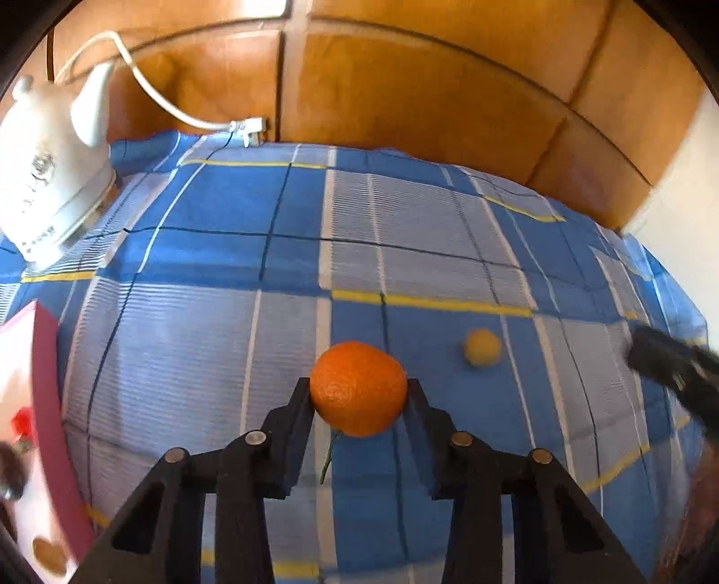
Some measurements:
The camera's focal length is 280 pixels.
Depth to the orange, please. Round it. (Use "unknown" if it's out of view.)

10 cm.

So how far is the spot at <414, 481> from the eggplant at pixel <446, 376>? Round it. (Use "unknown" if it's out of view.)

unknown

